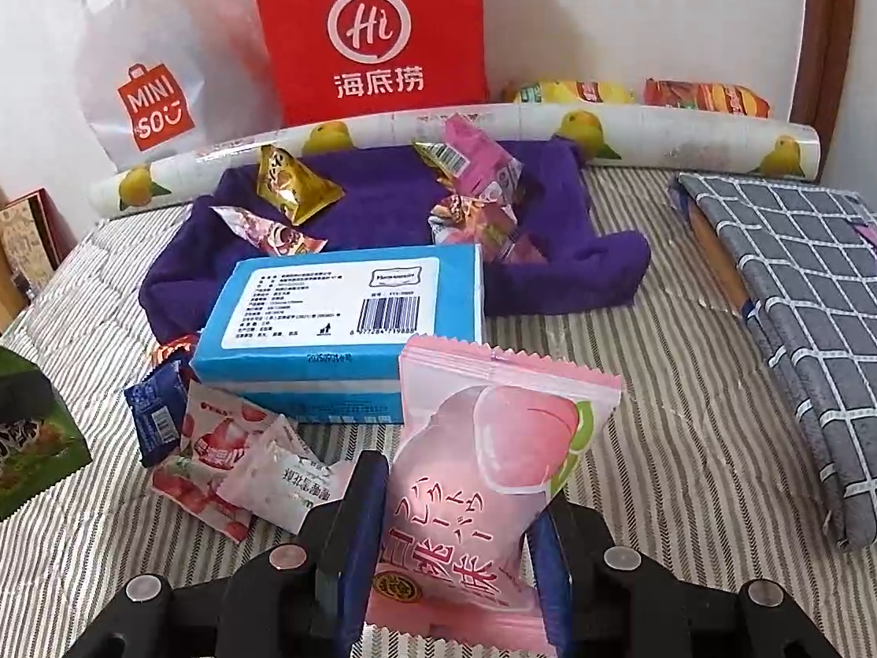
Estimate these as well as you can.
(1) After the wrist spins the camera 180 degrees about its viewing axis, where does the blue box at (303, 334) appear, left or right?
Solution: right
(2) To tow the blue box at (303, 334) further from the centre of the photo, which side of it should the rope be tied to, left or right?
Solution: left
